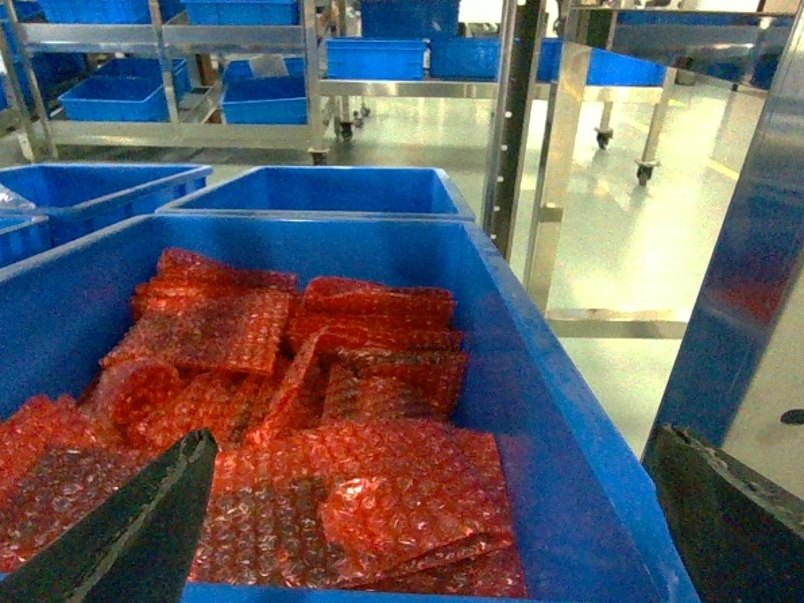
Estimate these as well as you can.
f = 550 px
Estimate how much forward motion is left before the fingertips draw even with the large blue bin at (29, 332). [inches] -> 9.5 in
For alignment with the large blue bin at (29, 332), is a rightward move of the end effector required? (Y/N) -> N
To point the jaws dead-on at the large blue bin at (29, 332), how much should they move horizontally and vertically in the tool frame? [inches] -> left: 10.1 in; down: 4.7 in
